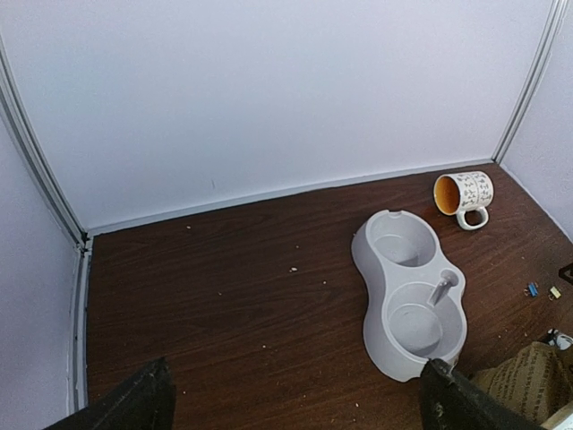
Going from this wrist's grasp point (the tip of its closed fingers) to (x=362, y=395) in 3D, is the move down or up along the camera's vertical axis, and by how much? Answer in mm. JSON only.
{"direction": "down", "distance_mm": 177}

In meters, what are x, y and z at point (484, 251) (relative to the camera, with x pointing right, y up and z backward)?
(0.398, -0.055, -0.543)

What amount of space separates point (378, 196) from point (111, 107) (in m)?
0.545

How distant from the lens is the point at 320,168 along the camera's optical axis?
0.641 m

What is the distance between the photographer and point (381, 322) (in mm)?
382

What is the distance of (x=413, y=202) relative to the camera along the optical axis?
628 millimetres

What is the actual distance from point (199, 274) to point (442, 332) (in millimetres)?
399

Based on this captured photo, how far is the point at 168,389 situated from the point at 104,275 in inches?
18.31

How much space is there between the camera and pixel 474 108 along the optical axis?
65.6 centimetres

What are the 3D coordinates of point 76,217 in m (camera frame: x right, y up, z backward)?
(-0.441, 0.015, -0.504)

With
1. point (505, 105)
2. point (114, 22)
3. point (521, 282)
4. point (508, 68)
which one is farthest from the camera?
point (505, 105)

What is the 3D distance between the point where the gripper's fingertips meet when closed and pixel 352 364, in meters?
0.337

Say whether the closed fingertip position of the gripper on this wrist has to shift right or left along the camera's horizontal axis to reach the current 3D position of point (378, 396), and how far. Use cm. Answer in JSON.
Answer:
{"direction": "right", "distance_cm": 11.3}

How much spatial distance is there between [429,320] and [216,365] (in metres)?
0.326

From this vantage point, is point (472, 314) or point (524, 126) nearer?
point (472, 314)

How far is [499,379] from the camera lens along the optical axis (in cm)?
27.6

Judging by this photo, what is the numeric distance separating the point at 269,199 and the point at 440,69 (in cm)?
46.9

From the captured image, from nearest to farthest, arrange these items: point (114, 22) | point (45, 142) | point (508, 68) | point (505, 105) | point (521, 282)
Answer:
1. point (114, 22)
2. point (45, 142)
3. point (521, 282)
4. point (508, 68)
5. point (505, 105)

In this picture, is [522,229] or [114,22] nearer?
[114,22]

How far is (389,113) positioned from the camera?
0.591 meters

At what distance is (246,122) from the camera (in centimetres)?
50.8

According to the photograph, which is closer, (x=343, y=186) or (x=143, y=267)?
(x=143, y=267)

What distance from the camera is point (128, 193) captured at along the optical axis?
517 mm

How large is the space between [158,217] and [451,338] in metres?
0.561

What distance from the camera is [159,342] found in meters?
0.387

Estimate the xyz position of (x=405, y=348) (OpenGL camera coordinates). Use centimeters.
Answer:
(16.2, -18.0, -39.6)

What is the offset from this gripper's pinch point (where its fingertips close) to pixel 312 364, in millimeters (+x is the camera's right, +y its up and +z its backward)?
(24, -139, -293)
